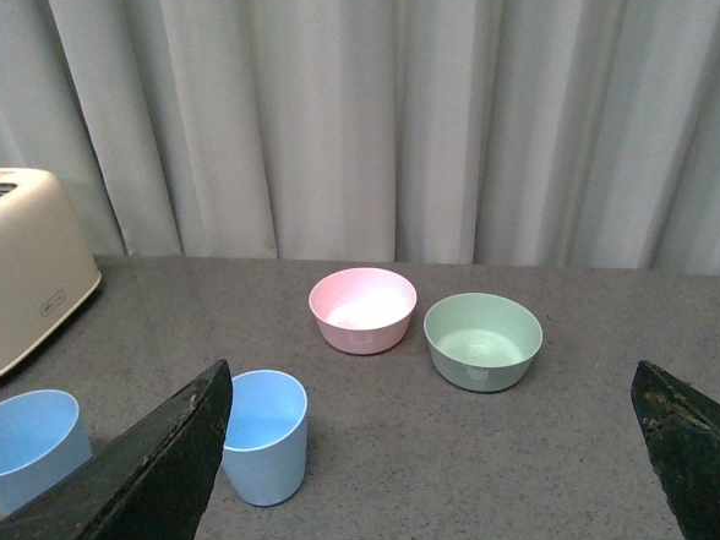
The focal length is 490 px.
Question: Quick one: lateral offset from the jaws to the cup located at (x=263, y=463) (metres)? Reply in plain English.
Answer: Something like 0.092 m left.

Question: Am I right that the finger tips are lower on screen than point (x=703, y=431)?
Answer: No.

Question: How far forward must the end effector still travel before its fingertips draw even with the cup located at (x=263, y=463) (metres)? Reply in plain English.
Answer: 0.149 m along the approach axis.

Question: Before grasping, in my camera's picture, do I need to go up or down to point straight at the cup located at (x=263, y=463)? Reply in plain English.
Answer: Down from the camera's view.

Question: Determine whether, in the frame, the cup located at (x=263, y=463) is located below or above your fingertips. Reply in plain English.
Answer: The cup located at (x=263, y=463) appears below the fingertips in the frame.

